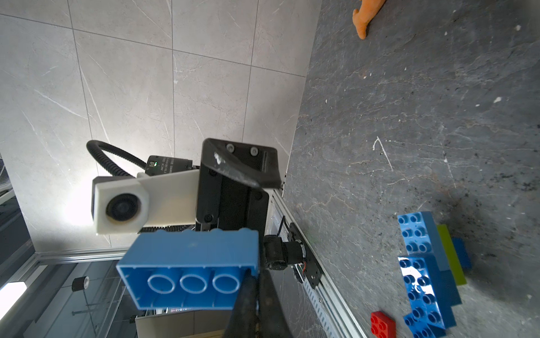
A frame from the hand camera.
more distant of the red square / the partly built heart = the red square
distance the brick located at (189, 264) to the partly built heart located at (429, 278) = 0.257 m
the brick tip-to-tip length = 0.074 m
